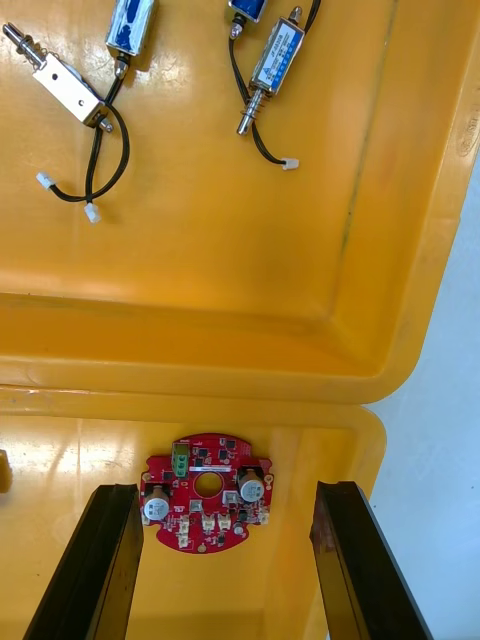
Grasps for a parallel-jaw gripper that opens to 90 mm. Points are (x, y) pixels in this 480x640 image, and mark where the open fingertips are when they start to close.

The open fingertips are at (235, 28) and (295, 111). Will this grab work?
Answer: Yes

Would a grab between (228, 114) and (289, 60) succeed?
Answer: No

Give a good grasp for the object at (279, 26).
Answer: [[230, 54], [288, 112]]

